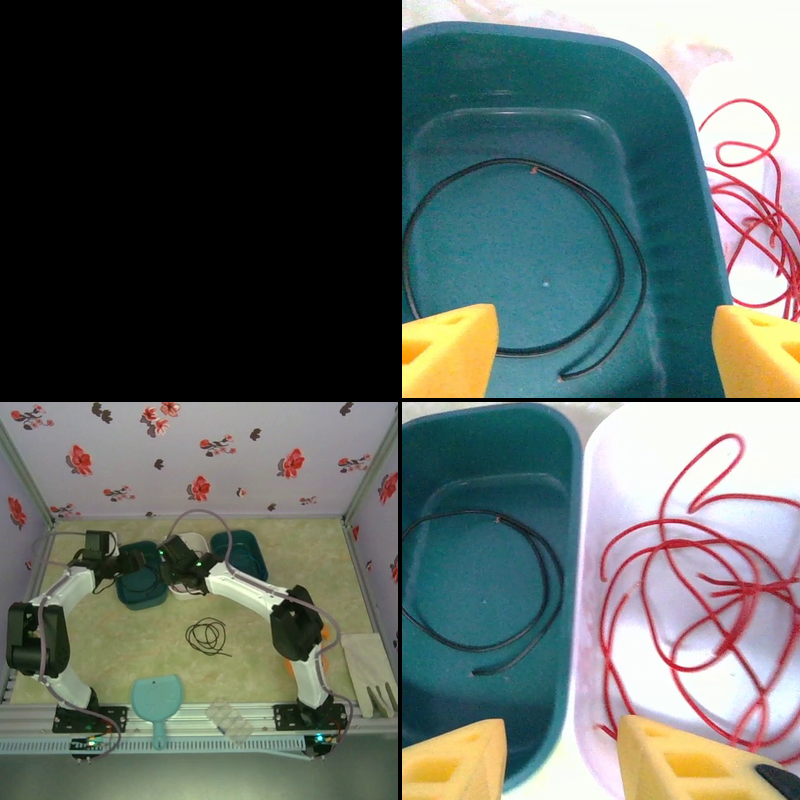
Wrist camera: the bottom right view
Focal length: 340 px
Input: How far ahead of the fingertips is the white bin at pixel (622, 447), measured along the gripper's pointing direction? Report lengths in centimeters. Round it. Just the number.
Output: 18
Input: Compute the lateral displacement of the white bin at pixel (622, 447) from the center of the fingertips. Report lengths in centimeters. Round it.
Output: right: 4
